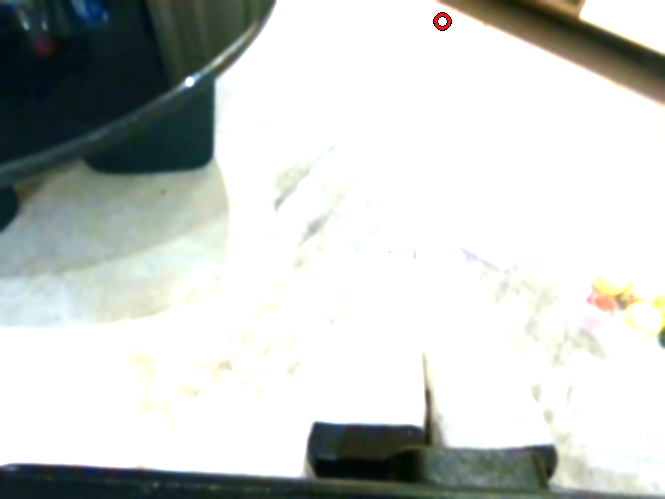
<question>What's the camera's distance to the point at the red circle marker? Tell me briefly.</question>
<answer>Approximately 143.7 cm.</answer>
